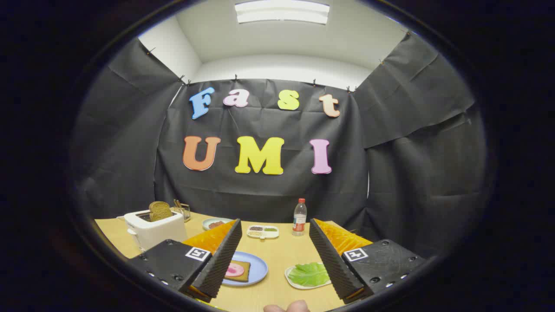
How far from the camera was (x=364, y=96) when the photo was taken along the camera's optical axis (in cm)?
96.6

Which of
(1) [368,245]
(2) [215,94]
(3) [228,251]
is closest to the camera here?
(1) [368,245]

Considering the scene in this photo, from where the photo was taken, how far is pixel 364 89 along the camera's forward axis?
0.933 metres

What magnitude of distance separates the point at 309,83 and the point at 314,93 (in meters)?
0.149

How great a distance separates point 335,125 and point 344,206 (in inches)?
30.07

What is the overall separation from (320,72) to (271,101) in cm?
77.4

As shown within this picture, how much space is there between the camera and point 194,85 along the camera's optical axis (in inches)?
40.15

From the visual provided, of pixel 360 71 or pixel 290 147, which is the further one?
pixel 360 71

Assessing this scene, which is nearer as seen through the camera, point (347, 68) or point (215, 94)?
point (215, 94)

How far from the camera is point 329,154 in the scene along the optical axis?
1.035m

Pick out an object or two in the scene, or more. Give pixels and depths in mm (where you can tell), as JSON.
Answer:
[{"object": "white tray", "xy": [292, 284]}, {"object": "white toaster", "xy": [154, 229]}, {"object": "wire holder", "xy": [183, 210]}, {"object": "wooden table", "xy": [277, 247], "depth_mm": 480}, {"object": "red cap", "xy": [301, 201], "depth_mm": 637}, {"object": "brown bread slice", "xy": [246, 272]}]

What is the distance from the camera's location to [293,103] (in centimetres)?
110.8

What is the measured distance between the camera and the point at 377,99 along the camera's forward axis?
81.1 cm

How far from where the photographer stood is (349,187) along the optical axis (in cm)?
97.7

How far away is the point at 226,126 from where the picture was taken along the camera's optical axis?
1037 mm

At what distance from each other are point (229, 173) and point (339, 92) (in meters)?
1.302

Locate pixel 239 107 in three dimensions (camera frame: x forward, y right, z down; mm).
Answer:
(1068, -350, -499)

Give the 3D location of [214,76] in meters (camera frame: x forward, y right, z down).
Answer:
(1.150, -0.745, -1.060)
